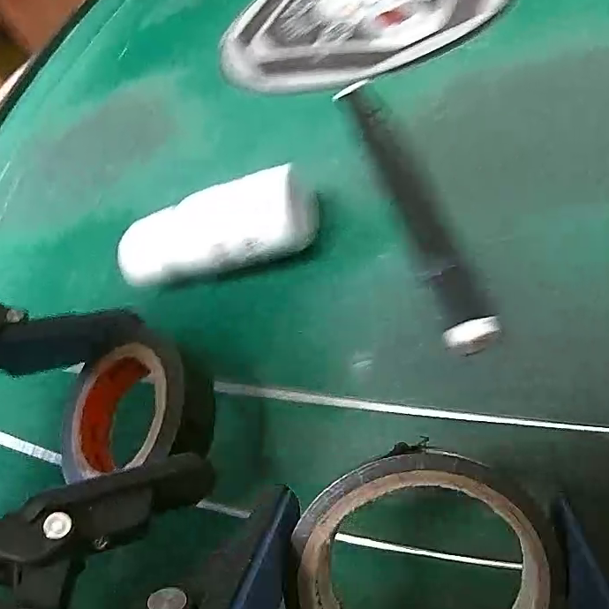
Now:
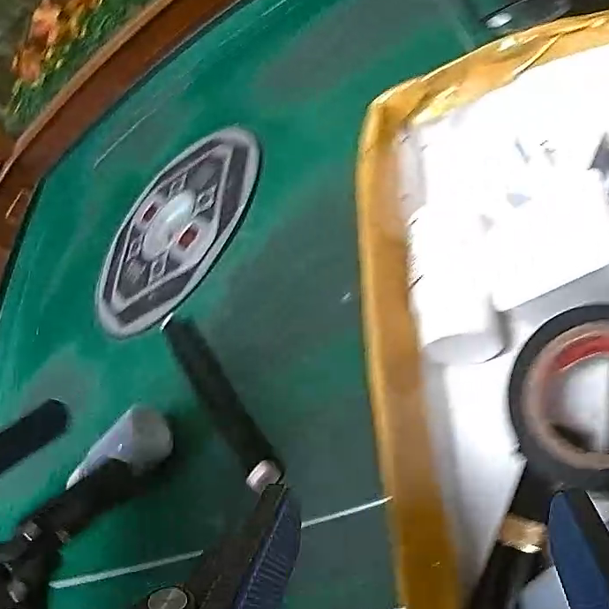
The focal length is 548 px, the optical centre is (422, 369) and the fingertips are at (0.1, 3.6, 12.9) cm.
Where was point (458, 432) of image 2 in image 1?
out of view
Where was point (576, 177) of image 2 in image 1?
out of view
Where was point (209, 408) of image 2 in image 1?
[403, 218]
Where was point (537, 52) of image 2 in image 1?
out of view
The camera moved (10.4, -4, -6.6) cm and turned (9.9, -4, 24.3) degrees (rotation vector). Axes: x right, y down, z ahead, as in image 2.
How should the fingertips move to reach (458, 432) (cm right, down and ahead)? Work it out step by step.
Match in image 1: out of view, so can't triangulate
Depth by eye: about 21.0 cm
Right of the camera = (x - centre x) * depth / focal length = (458 - 422) * 21.0 / 548 = 1.4 cm
Down from the camera = (y - centre y) * depth / focal length = (432 - 369) * 21.0 / 548 = 2.4 cm
Offset = (right, down, depth) - fingertips = (1.4, 2.4, 21.0) - (0.1, 3.6, 12.9) = (1.3, -1.2, 8.1) cm
Would the fingertips close on that exact spot? no
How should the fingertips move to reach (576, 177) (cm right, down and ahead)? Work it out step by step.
Match in image 1: out of view, so can't triangulate
Depth by eye: about 18.9 cm
Right of the camera: about 5.7 cm
Down from the camera: about -7.1 cm
Offset = (right, down, depth) - fingertips = (5.7, -7.1, 18.9) - (0.1, 3.6, 12.9) = (5.6, -10.7, 6.0) cm
Would the fingertips close on that exact spot? no
